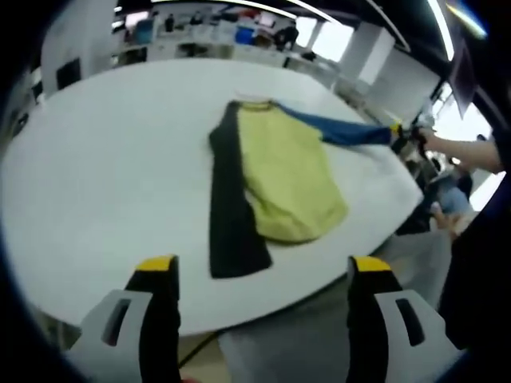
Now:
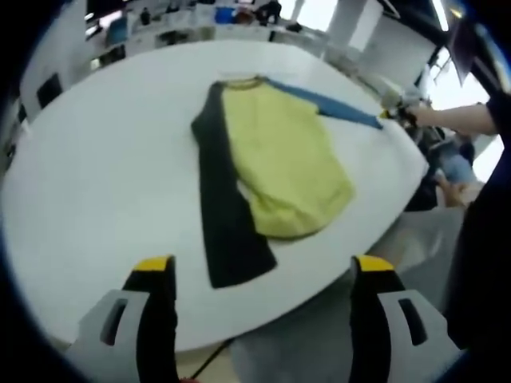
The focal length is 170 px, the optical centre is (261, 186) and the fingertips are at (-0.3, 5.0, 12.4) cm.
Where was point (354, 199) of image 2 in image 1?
[348, 217]
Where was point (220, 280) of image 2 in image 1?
[220, 271]
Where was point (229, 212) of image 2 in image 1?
[235, 214]
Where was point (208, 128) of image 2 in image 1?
[223, 140]
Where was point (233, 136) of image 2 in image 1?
[245, 150]
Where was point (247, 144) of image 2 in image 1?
[256, 158]
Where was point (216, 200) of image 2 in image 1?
[225, 203]
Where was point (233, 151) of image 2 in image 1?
[243, 163]
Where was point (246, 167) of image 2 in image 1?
[253, 178]
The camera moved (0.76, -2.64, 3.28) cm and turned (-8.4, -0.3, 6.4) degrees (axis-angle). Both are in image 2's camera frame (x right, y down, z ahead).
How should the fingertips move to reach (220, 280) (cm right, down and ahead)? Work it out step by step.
Same point in image 1: (220, 271)
Lens distortion: large, but it has little effect on this depth
Corrected for the turn = (220, 271) rotated by (8.4, 0.3, -6.4) degrees = (231, 245)
Parallax in y = 245 - 280 = -35 px
Pixels from centre = 245 - 186 = 59 px
Depth = (focal length * move down - pixels from centre * move ahead) / parallax = (170 * (-2.64) - 59 * 3.28) / (-35) = (-448.8 - 193.52) / (-35) = -642.32 / (-35) = 18.4 cm
Right of the camera ~ -5.1 cm
Down from the camera ~ 11.6 cm
Offset = (right, down, depth) - fingertips = (-5.1, 11.6, 18.4) - (-0.3, 5.0, 12.4) = (-4.8, 6.6, 6.0) cm
Is that point where the fingertips would close? no
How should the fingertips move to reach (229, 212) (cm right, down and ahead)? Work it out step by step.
Same point in image 1: (235, 214)
Lens distortion: small
Corrected for the turn = (235, 214) rotated by (8.4, 0.3, -6.4) degrees = (238, 191)
Parallax in y = 191 - 212 = -21 px
Pixels from centre = 191 - 186 = 5 px
Depth = (focal length * move down - pixels from centre * move ahead) / parallax = (170 * (-2.64) - 5 * 3.28) / (-21) = (-448.8 - 16.4) / (-21) = -465.2 / (-21) = 22.2 cm
Right of the camera = (x - centre x) * depth / focal length = (229 - 261) * 22.2 / 170 = -4.2 cm
Down from the camera = (y - centre y) * depth / focal length = (212 - 186) * 22.2 / 170 = 3.4 cm
Offset = (right, down, depth) - fingertips = (-4.2, 3.4, 22.2) - (-0.3, 5.0, 12.4) = (-3.9, -1.6, 9.8) cm
Is that point where the fingertips would close? no
